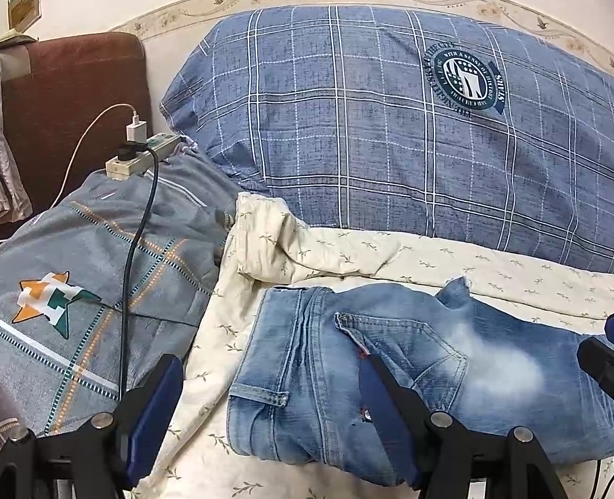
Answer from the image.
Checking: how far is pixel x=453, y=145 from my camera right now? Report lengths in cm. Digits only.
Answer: 45.5
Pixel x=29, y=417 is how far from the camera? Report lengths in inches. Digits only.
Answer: 6.0
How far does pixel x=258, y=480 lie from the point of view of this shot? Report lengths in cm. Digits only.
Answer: 20.3
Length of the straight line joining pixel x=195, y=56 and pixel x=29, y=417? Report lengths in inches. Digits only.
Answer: 27.3
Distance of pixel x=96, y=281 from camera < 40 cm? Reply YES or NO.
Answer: YES
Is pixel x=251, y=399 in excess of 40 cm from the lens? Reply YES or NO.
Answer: NO
